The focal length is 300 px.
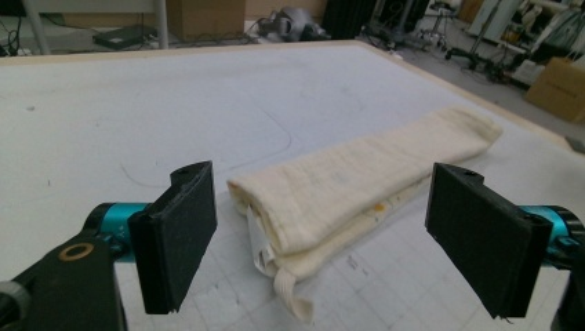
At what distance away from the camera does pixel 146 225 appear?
64mm

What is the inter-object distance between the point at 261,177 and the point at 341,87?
0.247 meters

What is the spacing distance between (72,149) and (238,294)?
0.168m

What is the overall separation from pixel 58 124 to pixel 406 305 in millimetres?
286

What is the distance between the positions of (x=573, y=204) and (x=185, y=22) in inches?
91.74

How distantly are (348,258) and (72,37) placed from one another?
2404 millimetres

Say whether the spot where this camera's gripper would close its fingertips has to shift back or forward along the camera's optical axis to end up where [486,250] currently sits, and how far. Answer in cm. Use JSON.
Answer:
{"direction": "back", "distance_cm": 3.9}

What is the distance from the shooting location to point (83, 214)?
0.586 feet

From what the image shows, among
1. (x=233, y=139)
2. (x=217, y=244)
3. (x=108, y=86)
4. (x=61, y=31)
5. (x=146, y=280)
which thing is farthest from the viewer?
(x=61, y=31)

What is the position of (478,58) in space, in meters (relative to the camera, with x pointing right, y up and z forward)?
(1.894, 1.072, 3.005)

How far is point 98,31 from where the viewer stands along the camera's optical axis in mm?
2048

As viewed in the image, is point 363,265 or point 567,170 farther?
point 567,170

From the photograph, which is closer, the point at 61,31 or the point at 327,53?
the point at 327,53

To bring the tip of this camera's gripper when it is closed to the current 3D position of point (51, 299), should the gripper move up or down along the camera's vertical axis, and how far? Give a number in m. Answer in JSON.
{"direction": "down", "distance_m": 0.017}

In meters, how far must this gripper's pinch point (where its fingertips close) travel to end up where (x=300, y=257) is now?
0.078

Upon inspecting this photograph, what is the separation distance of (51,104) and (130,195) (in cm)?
14.1

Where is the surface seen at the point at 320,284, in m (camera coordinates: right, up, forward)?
(0.017, -0.069, 0.171)

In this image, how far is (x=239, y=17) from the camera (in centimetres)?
233.0

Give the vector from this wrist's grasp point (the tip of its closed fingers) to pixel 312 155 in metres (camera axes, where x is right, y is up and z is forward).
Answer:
(0.006, 0.014, 0.125)

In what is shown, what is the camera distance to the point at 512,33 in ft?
10.636

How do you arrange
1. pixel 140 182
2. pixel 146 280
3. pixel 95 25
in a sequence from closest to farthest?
pixel 146 280, pixel 140 182, pixel 95 25

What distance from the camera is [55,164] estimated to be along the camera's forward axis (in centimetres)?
20.6

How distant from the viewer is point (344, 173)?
0.229m

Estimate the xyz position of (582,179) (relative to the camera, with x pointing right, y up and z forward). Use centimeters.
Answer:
(32.1, -1.7, 32.7)

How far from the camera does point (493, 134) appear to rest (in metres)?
0.318

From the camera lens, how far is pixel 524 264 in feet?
0.204

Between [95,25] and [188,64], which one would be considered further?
[95,25]
